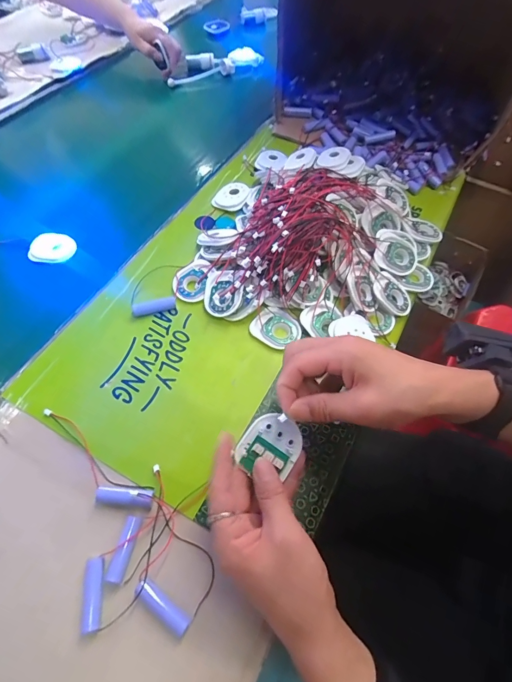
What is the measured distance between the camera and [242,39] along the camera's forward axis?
1.027 metres

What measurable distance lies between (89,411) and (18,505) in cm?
9.9

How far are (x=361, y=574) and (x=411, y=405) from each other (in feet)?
0.750

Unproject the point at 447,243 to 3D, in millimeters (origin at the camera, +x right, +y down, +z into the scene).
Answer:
(653, -334, 1244)

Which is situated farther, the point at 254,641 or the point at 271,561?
the point at 254,641

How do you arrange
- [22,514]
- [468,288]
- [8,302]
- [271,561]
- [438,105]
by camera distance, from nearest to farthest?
1. [271,561]
2. [22,514]
3. [438,105]
4. [8,302]
5. [468,288]

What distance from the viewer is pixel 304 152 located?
58.1 cm

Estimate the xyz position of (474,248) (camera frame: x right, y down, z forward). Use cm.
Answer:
(74.3, -31.5, 123.9)

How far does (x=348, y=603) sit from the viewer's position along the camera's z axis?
37.6cm

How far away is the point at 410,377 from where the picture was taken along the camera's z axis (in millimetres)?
285

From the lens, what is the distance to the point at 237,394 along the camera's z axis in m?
0.391

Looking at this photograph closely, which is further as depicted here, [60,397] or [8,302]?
[8,302]

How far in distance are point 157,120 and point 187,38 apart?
0.447 m

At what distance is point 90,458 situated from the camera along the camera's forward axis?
349 mm

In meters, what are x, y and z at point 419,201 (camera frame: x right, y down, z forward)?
(0.252, -0.214, 0.562)

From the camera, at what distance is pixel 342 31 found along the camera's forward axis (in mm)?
659

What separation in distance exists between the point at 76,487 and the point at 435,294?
1.260 metres

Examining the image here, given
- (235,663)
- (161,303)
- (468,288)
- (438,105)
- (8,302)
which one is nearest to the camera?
(235,663)

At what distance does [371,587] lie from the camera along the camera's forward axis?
382 millimetres

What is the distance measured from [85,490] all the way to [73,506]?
1.6 centimetres

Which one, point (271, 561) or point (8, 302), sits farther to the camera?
point (8, 302)

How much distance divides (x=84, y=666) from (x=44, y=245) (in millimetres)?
462

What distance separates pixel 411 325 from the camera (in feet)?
3.474
